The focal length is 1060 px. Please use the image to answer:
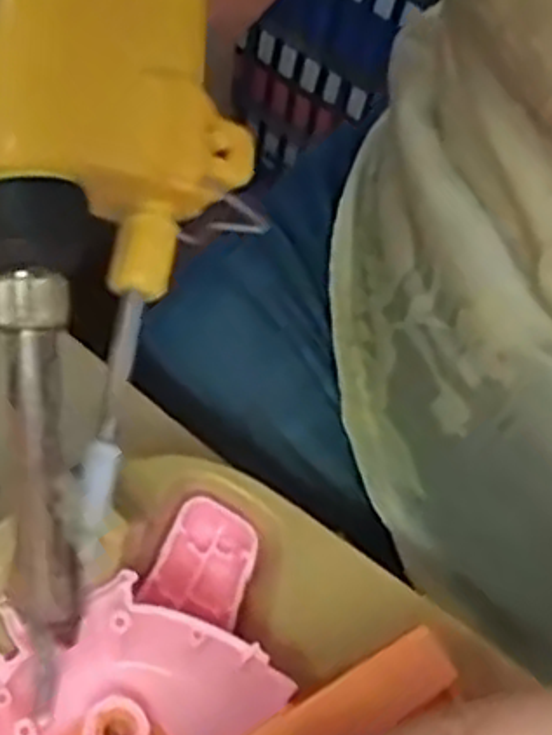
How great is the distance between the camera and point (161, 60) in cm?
17.4

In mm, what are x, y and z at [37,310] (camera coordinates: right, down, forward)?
(-37, -9, 159)

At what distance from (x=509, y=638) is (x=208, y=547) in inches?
5.48

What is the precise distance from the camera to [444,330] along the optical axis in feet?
1.111

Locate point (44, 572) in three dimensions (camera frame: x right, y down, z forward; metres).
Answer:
(-0.035, 0.031, 0.162)

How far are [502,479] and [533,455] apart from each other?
0.62 inches

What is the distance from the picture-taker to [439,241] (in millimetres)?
347

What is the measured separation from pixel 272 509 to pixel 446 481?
0.110 metres

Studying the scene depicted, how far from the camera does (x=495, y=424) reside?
32.9 cm

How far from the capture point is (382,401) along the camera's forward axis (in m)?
0.385

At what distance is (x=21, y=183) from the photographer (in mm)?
157

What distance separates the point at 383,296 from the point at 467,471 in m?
0.068

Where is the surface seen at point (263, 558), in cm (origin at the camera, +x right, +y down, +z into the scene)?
(-0.3, 4.4, 25.6)

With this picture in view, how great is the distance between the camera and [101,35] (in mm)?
163

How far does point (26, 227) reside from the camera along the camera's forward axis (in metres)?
0.158

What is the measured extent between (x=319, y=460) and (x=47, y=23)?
10.01 inches

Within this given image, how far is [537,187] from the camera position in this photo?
0.303 metres
